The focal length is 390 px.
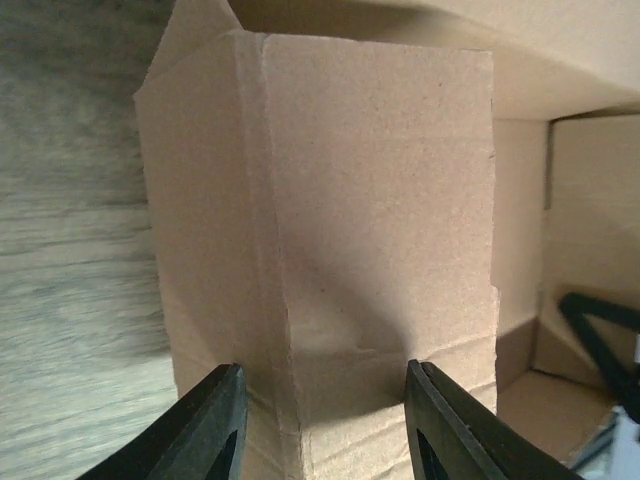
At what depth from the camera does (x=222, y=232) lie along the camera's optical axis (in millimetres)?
86

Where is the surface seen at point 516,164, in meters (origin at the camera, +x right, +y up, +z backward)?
(0.126, 0.052, -0.256)

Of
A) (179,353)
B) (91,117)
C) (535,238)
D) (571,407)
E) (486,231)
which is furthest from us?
(535,238)

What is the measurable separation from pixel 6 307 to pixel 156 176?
0.11m

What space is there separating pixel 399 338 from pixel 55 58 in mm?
178

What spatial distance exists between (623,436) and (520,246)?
0.60 metres

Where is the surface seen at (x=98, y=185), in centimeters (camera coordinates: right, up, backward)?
(-10.4, 2.7, -17.8)

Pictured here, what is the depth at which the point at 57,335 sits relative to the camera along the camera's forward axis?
7.10 inches

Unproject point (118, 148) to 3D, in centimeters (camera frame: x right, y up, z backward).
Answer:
(-9.5, 4.4, -18.0)

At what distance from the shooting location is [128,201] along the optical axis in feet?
0.61

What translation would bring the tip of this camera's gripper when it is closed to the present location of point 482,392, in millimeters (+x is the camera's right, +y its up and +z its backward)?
(46, -9, -20)

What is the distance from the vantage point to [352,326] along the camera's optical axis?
8.4 cm

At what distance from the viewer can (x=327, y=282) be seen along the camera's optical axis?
0.08 meters

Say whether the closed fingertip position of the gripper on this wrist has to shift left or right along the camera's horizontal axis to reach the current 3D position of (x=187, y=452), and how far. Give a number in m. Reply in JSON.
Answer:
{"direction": "left", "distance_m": 0.021}

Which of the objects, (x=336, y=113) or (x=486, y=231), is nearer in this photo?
(x=336, y=113)

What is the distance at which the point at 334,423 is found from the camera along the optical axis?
8.8 centimetres

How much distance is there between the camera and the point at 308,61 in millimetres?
71

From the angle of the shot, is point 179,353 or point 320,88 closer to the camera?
point 320,88

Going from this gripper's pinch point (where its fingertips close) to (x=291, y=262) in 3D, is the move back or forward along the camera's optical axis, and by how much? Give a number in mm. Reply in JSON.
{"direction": "back", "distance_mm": 20}

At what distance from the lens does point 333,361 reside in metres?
0.08

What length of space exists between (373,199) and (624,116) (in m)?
0.25

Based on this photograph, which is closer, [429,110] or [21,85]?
[429,110]

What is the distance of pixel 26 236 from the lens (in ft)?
0.55

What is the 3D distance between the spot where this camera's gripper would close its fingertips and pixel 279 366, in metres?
0.02

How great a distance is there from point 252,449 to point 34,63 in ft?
0.56

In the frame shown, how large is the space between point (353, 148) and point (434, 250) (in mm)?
34

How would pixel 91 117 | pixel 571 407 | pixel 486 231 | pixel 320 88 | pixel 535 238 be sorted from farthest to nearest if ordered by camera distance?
1. pixel 535 238
2. pixel 571 407
3. pixel 91 117
4. pixel 486 231
5. pixel 320 88
